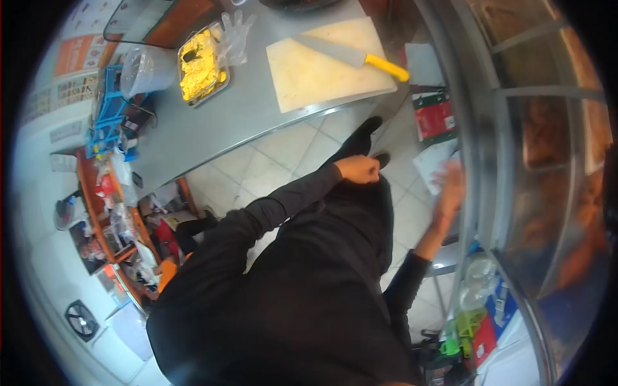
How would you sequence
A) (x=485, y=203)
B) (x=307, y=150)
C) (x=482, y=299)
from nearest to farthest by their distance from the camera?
1. (x=485, y=203)
2. (x=482, y=299)
3. (x=307, y=150)

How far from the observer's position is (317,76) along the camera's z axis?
1.646 feet

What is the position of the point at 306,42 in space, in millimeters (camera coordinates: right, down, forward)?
(-29, -455, 470)

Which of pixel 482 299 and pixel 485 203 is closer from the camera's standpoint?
pixel 485 203

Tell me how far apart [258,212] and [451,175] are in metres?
0.416

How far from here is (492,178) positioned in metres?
0.380

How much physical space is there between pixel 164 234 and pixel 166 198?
14.61 inches

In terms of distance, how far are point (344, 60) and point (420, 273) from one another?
0.590 m

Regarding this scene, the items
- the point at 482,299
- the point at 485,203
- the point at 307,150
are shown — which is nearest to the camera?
the point at 485,203

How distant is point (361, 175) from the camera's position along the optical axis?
1.449 feet

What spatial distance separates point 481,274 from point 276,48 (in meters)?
1.058

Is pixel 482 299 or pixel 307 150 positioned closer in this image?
pixel 482 299

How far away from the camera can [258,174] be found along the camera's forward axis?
5.227 ft

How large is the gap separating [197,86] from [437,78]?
45.05 inches

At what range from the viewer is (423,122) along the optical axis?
3.094 feet

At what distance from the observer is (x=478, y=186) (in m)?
0.461

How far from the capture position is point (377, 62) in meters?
0.426

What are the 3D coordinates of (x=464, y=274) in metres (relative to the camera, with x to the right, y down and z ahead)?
(0.575, 0.313, 0.561)

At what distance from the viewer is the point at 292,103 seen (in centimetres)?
54.5

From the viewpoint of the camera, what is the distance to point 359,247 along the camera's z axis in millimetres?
361

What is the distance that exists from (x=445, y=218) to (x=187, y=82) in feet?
3.103

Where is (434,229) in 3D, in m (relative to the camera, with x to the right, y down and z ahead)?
(0.255, 0.077, 0.368)

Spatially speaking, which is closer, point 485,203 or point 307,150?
point 485,203
